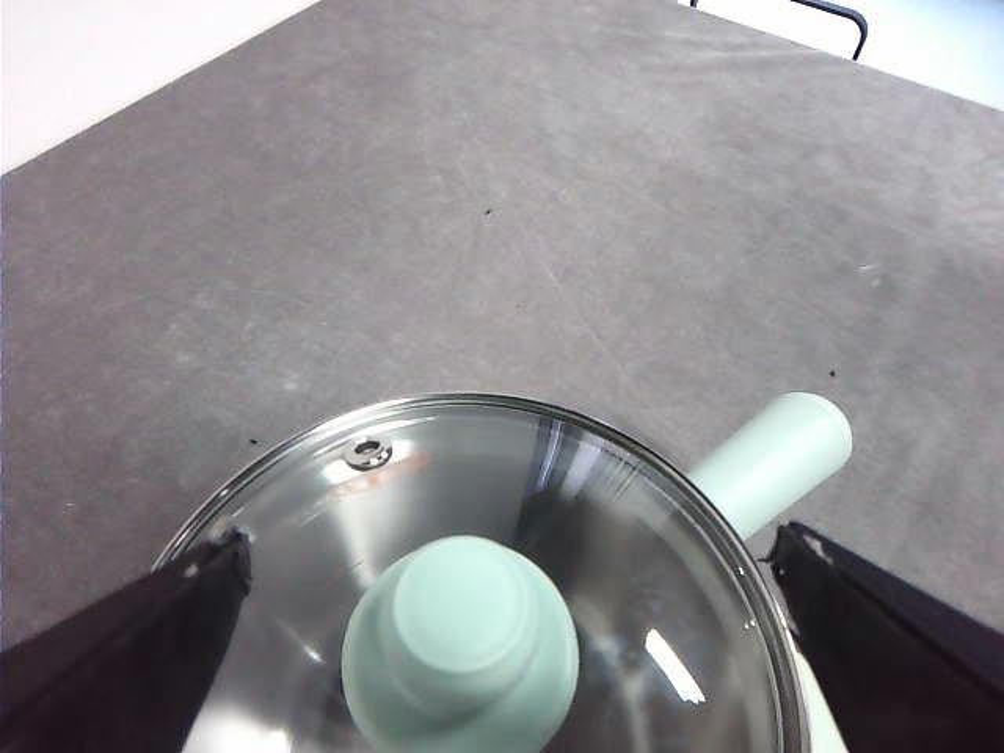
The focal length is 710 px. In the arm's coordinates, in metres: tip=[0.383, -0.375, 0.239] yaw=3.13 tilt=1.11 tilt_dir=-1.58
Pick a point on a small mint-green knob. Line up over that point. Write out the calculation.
Small mint-green knob: pixel (461, 650)
Spot straight below the gripper: (520, 596)
Error right in the image ≈ -0.011 m
Error up in the image ≈ -0.010 m
Image right, in the arm's axes = (cos(yaw), sin(yaw)) = (cos(3.13), sin(3.13)) = (-1.000, 0.012)
Image up, in the arm's axes = (-sin(yaw), cos(yaw)) = (-0.012, -1.000)
Move = error right × image right + error up × image up = -0.011 × (-1.000, 0.012) + (-0.010) × (-0.012, -1.000) = (0.011, 0.010) m
Goal = tip + move = (0.383, -0.375) + (0.011, 0.010) = (0.394, -0.365) m
Length of the move = √(0.011² + 0.010²) = 0.015 m
Lined up to begin with (within 0.02 m)? 0.015 < 0.02, so yes
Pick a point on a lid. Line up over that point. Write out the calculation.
Lid: pixel (684, 659)
Spot straight below the gripper: (520, 596)
Error right in the image ≈ 0.043 m
Error up in the image ≈ 0.010 m (as if seen from straight overhead; perspective puts the point's pixel below the landing spot)
Image right, in the arm's axes = (cos(yaw), sin(yaw)) = (cos(3.13), sin(3.13)) = (-1.000, 0.012)
Image up, in the arm's axes = (-sin(yaw), cos(yaw)) = (-0.012, -1.000)
Move = error right × image right + error up × image up = 0.043 × (-1.000, 0.012) + 0.010 × (-0.012, -1.000) = (-0.043, -0.009) m
Goal = tip + move = (0.383, -0.375) + (-0.043, -0.009) = (0.340, -0.384) m
Length of the move = √((-0.043)² + (-0.009)²) = 0.044 m
Lined up to begin with (within 0.02 m)? 0.044 ≥ 0.02, so no
